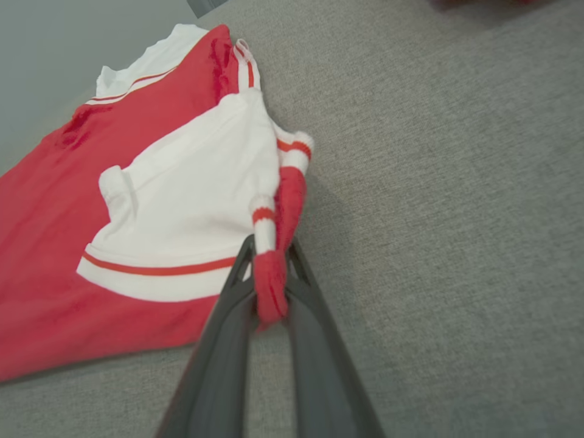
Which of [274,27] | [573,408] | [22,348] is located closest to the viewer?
[573,408]

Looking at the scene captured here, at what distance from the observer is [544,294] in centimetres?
11.4

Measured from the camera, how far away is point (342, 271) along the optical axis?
0.452ft

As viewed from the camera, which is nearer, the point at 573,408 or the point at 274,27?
the point at 573,408

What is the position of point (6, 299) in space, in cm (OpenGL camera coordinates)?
(-21.0, -6.0, -19.5)

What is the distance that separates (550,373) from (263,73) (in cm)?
22.0

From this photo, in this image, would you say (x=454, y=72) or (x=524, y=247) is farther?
(x=454, y=72)

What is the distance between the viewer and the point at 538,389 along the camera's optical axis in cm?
10.5

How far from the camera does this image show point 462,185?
5.39 inches

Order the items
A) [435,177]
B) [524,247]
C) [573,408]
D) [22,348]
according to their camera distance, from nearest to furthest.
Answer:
[573,408] < [524,247] < [435,177] < [22,348]

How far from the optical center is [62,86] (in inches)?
24.61

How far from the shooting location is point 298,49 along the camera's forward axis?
0.703ft

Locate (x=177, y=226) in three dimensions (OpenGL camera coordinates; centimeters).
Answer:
(-5.8, -0.4, -14.6)

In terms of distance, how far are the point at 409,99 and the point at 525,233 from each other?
85mm

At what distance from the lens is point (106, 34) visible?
0.57 m

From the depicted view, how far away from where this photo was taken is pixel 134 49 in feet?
1.98

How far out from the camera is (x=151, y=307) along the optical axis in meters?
0.14

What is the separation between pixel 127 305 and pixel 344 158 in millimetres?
137

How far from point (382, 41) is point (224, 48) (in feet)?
0.37

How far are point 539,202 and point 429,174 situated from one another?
0.04m

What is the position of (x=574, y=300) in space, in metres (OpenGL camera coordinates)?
(0.098, -0.028, -0.110)

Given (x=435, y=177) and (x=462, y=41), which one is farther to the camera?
(x=462, y=41)

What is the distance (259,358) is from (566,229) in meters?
0.13
